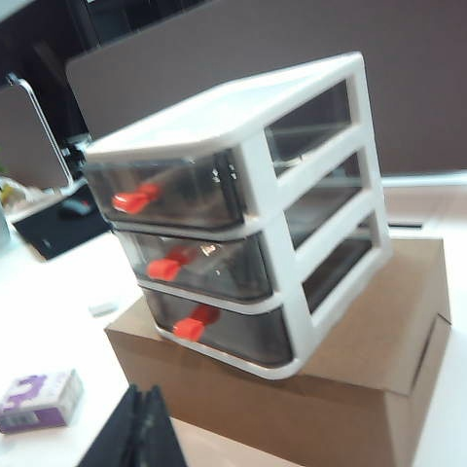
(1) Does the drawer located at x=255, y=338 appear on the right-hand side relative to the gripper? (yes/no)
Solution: yes
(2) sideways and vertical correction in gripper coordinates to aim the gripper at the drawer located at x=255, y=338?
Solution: right: 1.9 inches / down: 4.8 inches
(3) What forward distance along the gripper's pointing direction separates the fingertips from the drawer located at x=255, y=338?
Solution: 5.6 inches
